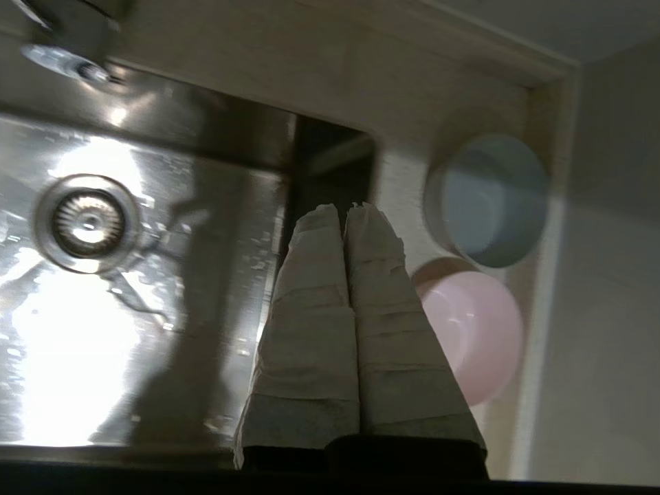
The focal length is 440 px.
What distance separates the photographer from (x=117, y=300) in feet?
1.696

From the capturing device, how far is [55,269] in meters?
0.491

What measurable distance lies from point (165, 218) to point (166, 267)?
62mm

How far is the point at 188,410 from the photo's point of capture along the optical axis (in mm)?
540

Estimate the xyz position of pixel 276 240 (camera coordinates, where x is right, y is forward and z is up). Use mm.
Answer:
(-73, 588, 9)

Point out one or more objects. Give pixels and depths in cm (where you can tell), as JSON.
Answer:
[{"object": "pale pink bowl", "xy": [473, 336], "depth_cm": 45.1}, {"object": "pale grey-blue bowl", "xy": [491, 199]}, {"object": "white counter", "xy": [402, 179]}]

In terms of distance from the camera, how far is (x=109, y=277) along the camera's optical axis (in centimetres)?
51.4

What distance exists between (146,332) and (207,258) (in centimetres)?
11.8

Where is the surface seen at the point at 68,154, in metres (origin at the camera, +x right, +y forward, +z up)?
(-0.308, 0.497, 0.110)

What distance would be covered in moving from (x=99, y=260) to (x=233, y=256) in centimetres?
16.1

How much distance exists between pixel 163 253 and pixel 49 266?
129 millimetres

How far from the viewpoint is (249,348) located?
57.2 cm

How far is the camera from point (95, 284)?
508 millimetres

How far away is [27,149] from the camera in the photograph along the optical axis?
1.574ft

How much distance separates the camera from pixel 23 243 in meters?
0.479
